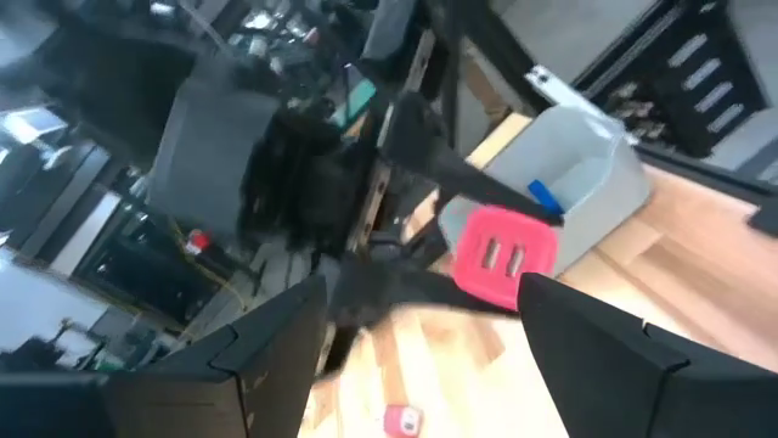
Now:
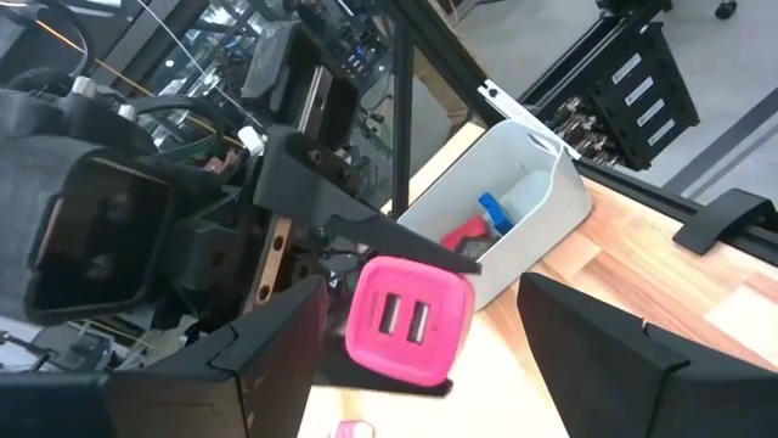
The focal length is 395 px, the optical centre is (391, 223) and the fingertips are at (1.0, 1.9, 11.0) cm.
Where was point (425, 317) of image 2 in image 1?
[520, 258]
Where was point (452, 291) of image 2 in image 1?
[544, 237]
